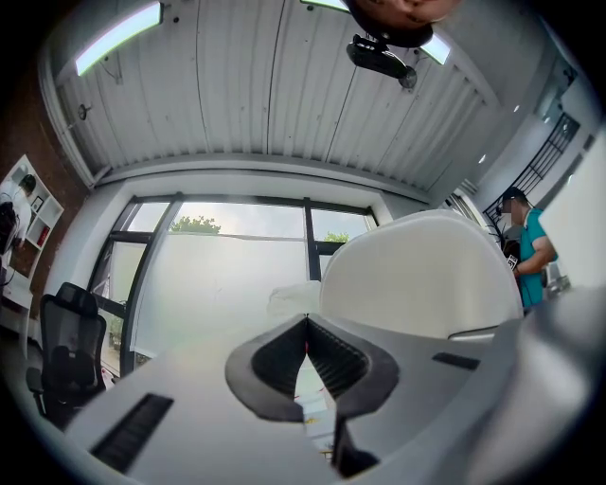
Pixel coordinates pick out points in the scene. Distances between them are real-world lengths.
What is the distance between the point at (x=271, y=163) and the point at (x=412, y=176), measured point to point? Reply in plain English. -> Taking depth into account, the point at (x=271, y=163) and the point at (x=412, y=176) are 2.04 m apart.
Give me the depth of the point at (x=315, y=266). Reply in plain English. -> Seen from the camera, the point at (x=315, y=266) lies at a depth of 1.27 m.
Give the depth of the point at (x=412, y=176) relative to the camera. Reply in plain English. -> The image puts the point at (x=412, y=176) at a depth of 1.75 m.
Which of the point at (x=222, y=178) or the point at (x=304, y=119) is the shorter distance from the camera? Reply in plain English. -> From the camera's viewpoint, the closer of the point at (x=222, y=178) and the point at (x=304, y=119) is the point at (x=304, y=119).
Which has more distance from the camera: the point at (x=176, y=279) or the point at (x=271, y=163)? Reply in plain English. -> Depth comparison of the point at (x=271, y=163) and the point at (x=176, y=279): the farther is the point at (x=271, y=163).
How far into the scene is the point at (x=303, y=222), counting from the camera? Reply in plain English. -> The distance from the camera to the point at (x=303, y=222) comes out to 1.63 m.
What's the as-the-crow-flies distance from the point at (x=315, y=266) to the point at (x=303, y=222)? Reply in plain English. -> Taking depth into account, the point at (x=315, y=266) and the point at (x=303, y=222) are 0.59 m apart.
